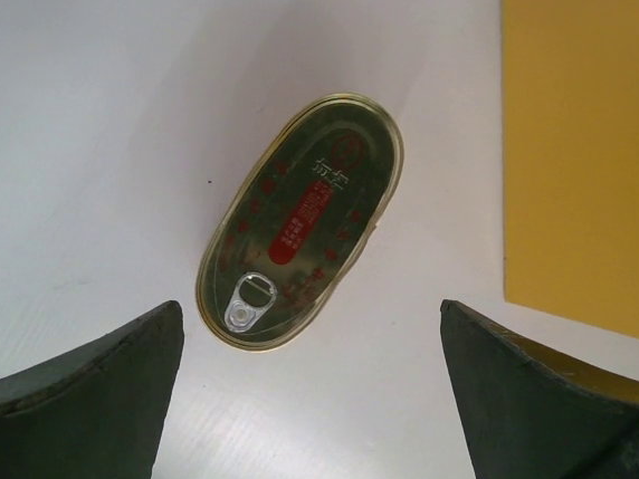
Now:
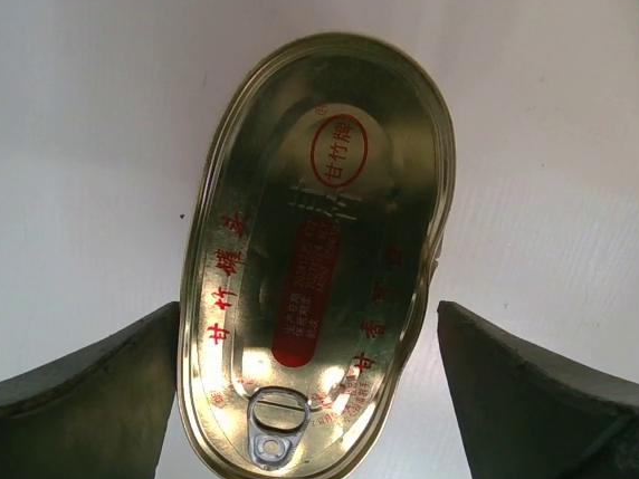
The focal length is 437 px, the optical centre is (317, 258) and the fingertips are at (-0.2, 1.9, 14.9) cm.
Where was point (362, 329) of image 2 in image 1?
[324, 253]
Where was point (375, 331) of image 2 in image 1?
[332, 256]
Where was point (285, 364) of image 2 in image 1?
[272, 260]
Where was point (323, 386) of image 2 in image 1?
[288, 282]
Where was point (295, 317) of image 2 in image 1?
[290, 232]
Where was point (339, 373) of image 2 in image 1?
[301, 276]
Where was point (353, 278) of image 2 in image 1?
[330, 221]
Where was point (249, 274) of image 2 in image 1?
[276, 198]
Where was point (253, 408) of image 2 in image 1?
[240, 284]
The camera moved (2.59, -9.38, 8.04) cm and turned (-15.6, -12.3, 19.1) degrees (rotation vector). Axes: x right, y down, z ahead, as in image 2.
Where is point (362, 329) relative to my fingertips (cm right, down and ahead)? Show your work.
In image 1: (324, 253)
Lens distortion: small
Corrected for the turn = (324, 253) rotated by (15.6, 12.3, -19.1) degrees = (398, 112)
Parallax in y = 112 - 329 = -217 px
Pixels from centre = 112 - 258 = -146 px
Depth = (focal length * move down - pixels from centre * move ahead) / parallax = (437 * (-9.38) - (-146) * 8.04) / (-217) = (-4099.06 - (-1173.84)) / (-217) = -2925.22 / (-217) = 13.5 cm
Right of the camera = (x - centre x) * depth / focal length = (362 - 317) * 13.5 / 437 = 1.4 cm
Down from the camera = (y - centre y) * depth / focal length = (329 - 258) * 13.5 / 437 = 2.2 cm
From the fingertips = (right, down, depth) - fingertips = (1.4, 2.2, 13.5) - (-0.2, 1.9, 14.9) = (1.6, 0.3, -1.4) cm
If I closed now, would that point be between the fingertips? yes
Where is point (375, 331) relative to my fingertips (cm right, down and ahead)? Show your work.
In image 1: (332, 256)
Lens distortion: small
Corrected for the turn = (332, 256) rotated by (15.6, 12.3, -19.1) degrees = (407, 112)
Parallax in y = 112 - 331 = -219 px
Pixels from centre = 112 - 258 = -146 px
Depth = (focal length * move down - pixels from centre * move ahead) / parallax = (437 * (-9.38) - (-146) * 8.04) / (-219) = (-4099.06 - (-1173.84)) / (-219) = -2925.22 / (-219) = 13.4 cm
Right of the camera = (x - centre x) * depth / focal length = (375 - 317) * 13.4 / 437 = 1.8 cm
Down from the camera = (y - centre y) * depth / focal length = (331 - 258) * 13.4 / 437 = 2.2 cm
From the fingertips = (right, down, depth) - fingertips = (1.8, 2.2, 13.4) - (-0.2, 1.9, 14.9) = (2.0, 0.3, -1.5) cm
If I closed now, would that point be between the fingertips? maybe
